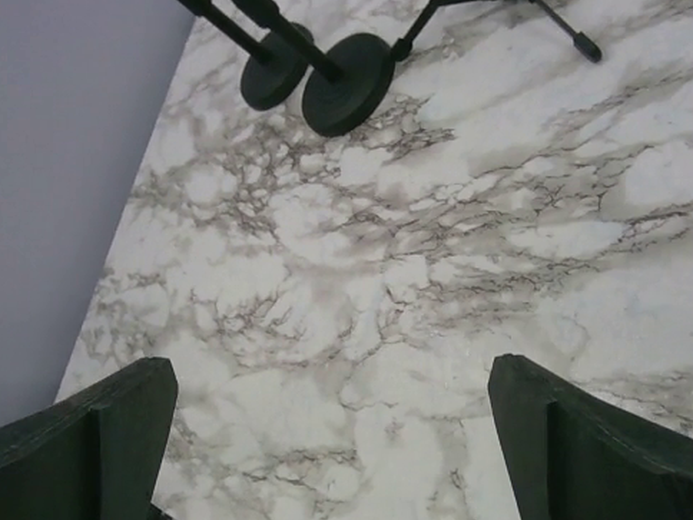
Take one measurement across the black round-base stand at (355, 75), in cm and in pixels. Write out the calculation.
Physical size: about 10.4 cm
Edges: (315, 129), (382, 40)
Size in the image = sqrt((382 - 315)^2 + (129 - 40)^2) = 111 px
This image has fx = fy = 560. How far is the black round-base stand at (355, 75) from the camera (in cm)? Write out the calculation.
Distance from the camera = focal length * physical size / size in the image = 560 * 10.4 / 111 = 52.5 cm
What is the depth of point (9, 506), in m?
0.077
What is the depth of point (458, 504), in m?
0.356
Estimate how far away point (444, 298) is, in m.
0.412
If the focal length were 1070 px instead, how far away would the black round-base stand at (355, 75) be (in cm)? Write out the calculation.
Distance from the camera = focal length * physical size / size in the image = 1070 * 10.4 / 111 = 100.3 cm
